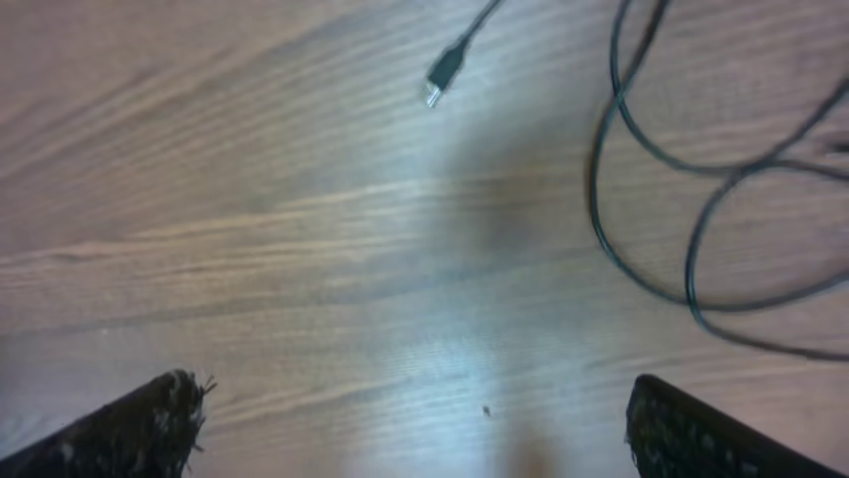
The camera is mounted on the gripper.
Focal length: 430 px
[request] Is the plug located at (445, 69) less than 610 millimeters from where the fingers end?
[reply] Yes.
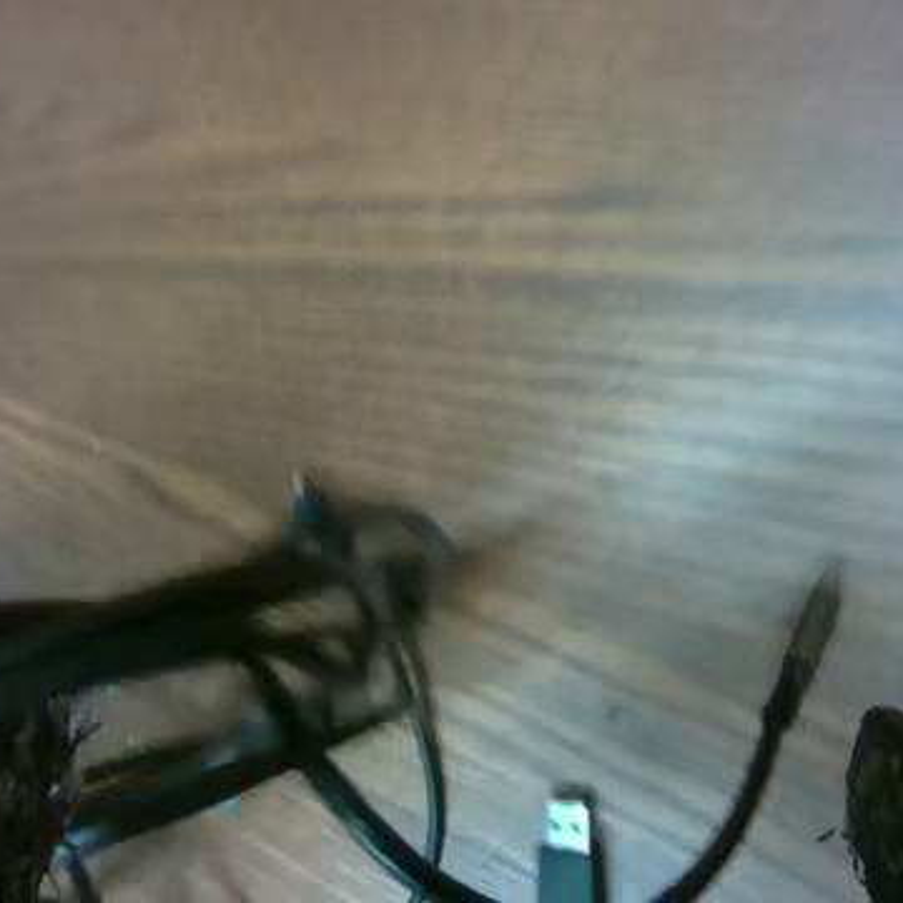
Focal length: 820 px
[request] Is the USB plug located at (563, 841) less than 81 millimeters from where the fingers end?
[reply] No.
